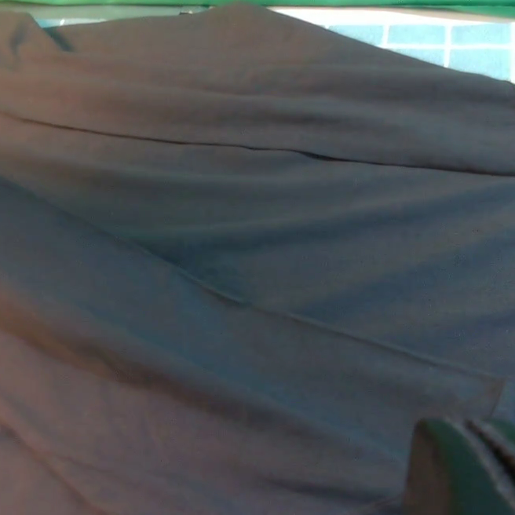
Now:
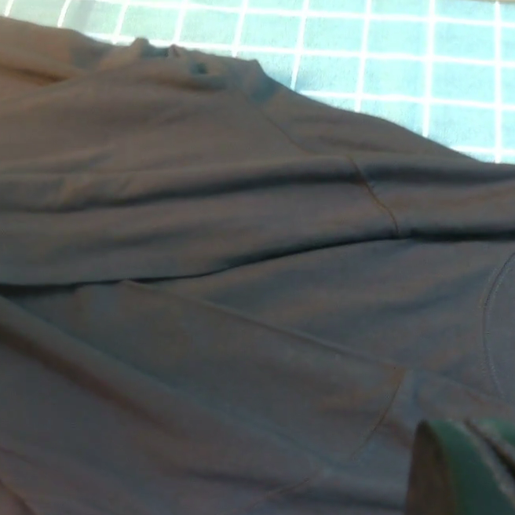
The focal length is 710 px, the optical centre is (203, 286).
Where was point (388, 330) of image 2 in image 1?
[485, 343]
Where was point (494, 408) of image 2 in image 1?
out of view
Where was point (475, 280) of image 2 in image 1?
out of view
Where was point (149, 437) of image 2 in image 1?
[237, 448]
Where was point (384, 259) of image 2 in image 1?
[476, 273]
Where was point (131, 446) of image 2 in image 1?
[219, 456]
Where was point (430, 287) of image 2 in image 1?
out of view
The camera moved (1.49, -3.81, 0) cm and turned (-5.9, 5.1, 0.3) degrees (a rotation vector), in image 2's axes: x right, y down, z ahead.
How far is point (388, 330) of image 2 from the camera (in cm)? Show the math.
Same point in image 1: (485, 343)
Lens distortion: small
Corrected for the turn = (485, 343) rotated by (5.9, -5.1, -0.3) degrees = (414, 268)
Shift in y = 268 - 330 = -62 px
Pixels from centre = 268 - 286 = -18 px
Depth = (focal length * move down - pixels from centre * move ahead) / shift = (710 * (-3.81) - (-18) * 0) / (-62) = (-2705.1 - 0) / (-62) = -2705.1 / (-62) = 43.6 cm
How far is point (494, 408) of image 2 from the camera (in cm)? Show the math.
Same point in image 1: out of view, so can't triangulate
Depth by eye: about 41.0 cm
